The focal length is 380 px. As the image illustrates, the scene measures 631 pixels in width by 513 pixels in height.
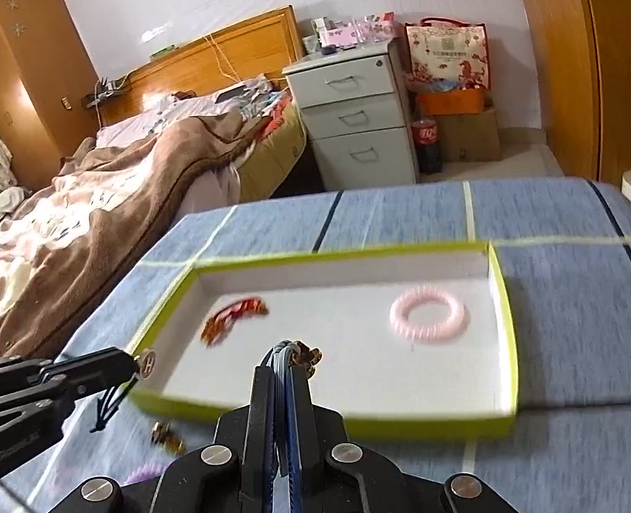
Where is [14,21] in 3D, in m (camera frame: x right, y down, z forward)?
(-1.758, -1.503, 1.446)

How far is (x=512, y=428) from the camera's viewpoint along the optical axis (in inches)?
7.28

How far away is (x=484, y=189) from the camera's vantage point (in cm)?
39.3

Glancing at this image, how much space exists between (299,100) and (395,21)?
59.5 cm

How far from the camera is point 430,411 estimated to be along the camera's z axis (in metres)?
0.212

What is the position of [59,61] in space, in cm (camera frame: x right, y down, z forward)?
(-157.1, -128.4, 179.4)

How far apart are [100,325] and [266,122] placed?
3.726 feet

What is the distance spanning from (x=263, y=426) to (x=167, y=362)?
0.825ft

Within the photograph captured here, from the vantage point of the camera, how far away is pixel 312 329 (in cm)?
29.7

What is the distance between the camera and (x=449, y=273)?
0.297 metres

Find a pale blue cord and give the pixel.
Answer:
(279, 354)

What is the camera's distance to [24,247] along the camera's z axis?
996 millimetres

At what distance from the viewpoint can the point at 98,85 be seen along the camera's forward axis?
1.978 metres

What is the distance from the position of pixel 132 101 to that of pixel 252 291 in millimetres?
2193

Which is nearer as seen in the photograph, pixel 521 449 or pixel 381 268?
pixel 521 449

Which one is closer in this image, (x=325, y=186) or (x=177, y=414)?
(x=177, y=414)

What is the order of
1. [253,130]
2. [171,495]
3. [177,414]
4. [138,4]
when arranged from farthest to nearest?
1. [138,4]
2. [253,130]
3. [177,414]
4. [171,495]

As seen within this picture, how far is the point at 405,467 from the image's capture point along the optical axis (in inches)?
7.36
